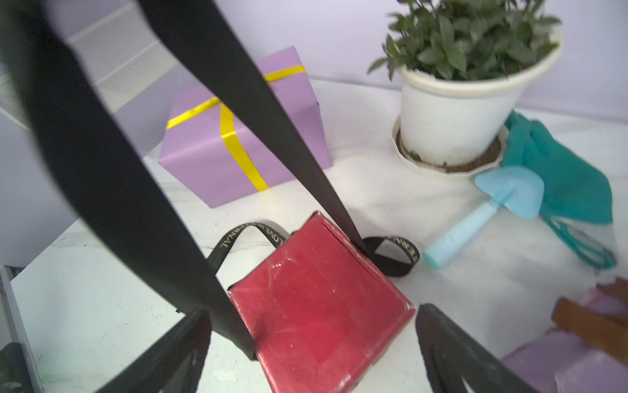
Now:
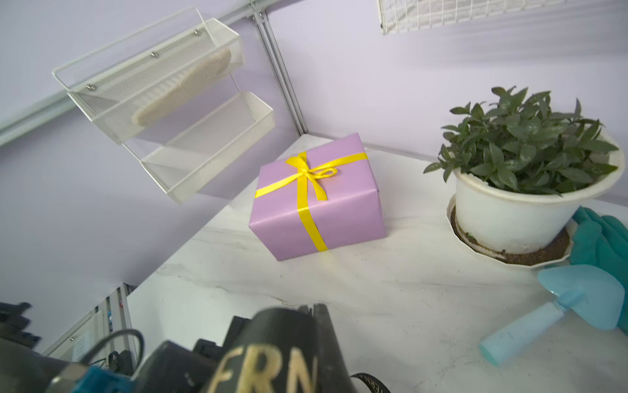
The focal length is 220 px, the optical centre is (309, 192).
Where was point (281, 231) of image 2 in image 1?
[205, 167]
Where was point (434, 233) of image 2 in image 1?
[379, 157]
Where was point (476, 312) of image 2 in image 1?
[419, 225]
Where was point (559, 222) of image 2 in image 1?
[497, 120]
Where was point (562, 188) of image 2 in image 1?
[508, 70]
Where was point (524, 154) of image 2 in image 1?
[475, 31]
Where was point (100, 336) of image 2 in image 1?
out of view
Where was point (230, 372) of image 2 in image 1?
moved
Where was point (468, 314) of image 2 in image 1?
[412, 228]
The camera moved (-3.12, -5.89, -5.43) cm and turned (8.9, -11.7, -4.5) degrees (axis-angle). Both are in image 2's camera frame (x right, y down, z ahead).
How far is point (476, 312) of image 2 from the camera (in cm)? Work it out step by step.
Match in image 1: (419, 225)
Lens distortion: small, but non-square pixels can throw off triangulation
Estimated depth ≈ 31.4 cm
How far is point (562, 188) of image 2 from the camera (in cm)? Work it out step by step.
Match in image 1: (508, 70)
Lens distortion: small, but non-square pixels can throw off triangulation
Estimated depth ≈ 24.7 cm
